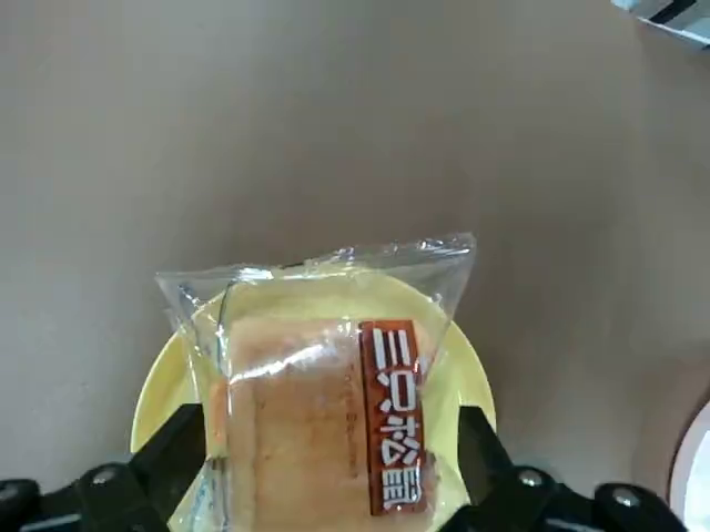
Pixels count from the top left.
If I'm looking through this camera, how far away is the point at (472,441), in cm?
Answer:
About 11.9 cm
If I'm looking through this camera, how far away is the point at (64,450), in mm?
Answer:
About 221 mm
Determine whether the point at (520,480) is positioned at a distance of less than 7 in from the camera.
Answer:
Yes
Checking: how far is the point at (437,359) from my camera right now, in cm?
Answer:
About 23.6 cm
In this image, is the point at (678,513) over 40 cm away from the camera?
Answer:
No
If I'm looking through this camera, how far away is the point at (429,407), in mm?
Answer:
About 239 mm
